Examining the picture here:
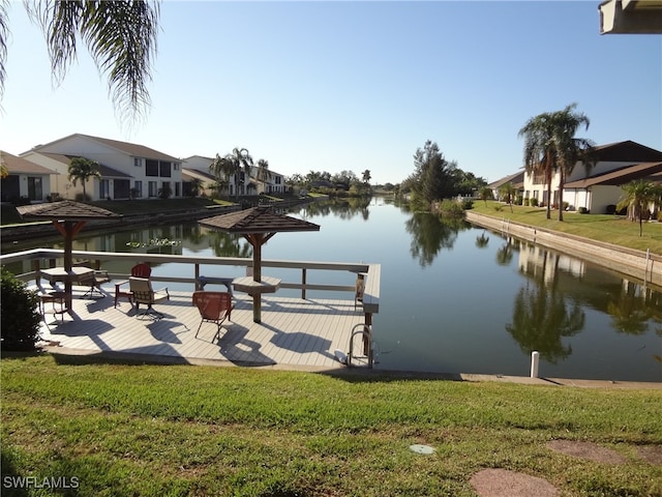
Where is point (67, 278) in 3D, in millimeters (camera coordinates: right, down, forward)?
(-4966, 556, 9016)

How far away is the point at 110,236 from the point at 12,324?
26.7m

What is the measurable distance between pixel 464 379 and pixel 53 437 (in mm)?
4993

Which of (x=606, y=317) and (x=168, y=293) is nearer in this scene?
(x=168, y=293)

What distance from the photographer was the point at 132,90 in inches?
232

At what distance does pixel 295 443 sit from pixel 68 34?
508 centimetres

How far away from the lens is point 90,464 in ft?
11.0

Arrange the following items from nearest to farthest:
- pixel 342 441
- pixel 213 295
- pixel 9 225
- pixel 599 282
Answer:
pixel 342 441 → pixel 213 295 → pixel 599 282 → pixel 9 225

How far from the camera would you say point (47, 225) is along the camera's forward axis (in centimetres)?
2922

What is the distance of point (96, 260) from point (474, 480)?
10.7 metres

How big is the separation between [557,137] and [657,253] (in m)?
19.2

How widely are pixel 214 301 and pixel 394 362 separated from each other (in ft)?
12.0

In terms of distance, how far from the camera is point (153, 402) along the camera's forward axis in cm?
452

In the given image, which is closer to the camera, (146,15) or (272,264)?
(146,15)

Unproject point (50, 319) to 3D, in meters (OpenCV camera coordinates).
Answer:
(-5.16, 1.30, 8.79)

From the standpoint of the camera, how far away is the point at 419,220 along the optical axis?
188 ft

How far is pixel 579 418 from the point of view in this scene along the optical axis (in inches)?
184

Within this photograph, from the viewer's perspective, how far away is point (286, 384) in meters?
5.50

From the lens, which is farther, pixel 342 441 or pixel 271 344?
pixel 271 344

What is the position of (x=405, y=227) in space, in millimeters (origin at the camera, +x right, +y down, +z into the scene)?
(7502, -2121, 47812)

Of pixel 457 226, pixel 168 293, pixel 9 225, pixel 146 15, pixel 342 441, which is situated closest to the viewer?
pixel 342 441

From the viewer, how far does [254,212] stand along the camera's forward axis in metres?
9.03

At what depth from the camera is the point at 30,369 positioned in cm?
551
